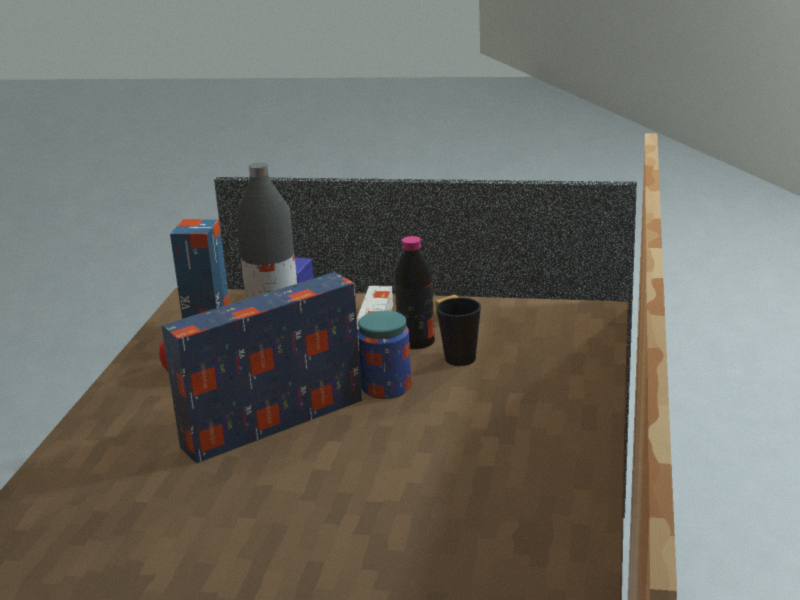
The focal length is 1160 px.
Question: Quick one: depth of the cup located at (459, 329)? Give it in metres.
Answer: Approx. 1.83 meters

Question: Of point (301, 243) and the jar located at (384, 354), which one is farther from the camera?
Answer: Point (301, 243)

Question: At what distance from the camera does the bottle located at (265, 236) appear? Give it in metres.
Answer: Approx. 1.87 meters

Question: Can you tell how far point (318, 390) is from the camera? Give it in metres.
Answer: Approx. 1.73 meters

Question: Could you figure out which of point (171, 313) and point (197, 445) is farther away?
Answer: Point (171, 313)

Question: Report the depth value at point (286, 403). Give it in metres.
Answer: Approx. 1.70 meters

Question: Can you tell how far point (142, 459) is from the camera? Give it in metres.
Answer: Approx. 1.66 meters

